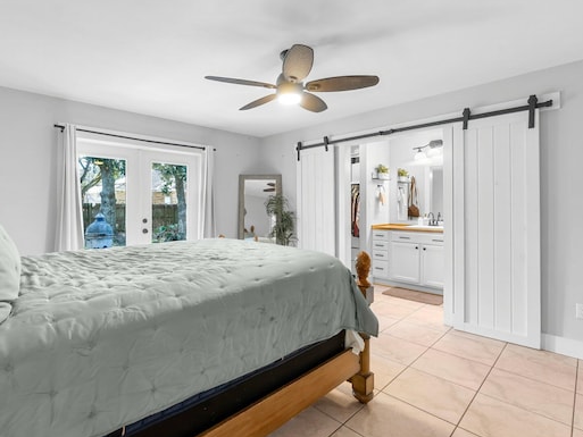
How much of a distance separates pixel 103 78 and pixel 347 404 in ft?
10.7

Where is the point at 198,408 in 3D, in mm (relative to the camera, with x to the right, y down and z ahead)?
(-386, 775, 1311)

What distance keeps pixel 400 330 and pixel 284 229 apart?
2173mm

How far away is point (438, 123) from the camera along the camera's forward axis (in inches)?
138

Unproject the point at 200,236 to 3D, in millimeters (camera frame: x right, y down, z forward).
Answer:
(-1305, 254, 4480)

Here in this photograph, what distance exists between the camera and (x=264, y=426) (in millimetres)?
1549

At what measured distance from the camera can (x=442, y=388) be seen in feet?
7.74

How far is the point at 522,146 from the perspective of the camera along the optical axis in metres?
3.06

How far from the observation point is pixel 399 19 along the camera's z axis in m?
2.05

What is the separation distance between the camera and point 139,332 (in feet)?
3.60

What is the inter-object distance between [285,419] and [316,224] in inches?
127

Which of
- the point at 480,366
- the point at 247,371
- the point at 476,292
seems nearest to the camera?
the point at 247,371

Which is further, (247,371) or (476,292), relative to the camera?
(476,292)

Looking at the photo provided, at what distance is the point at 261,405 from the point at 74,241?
2.83m

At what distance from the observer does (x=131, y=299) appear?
1170 millimetres

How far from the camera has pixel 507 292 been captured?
318cm

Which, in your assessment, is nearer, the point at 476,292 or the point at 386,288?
the point at 476,292

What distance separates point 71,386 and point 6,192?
117 inches

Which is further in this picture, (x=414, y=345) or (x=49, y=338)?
(x=414, y=345)

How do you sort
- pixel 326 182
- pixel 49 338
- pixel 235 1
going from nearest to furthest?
1. pixel 49 338
2. pixel 235 1
3. pixel 326 182

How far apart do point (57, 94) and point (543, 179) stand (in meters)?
4.71

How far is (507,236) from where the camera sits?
3163mm

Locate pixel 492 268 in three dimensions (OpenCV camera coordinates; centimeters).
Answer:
(189, 47, 326)
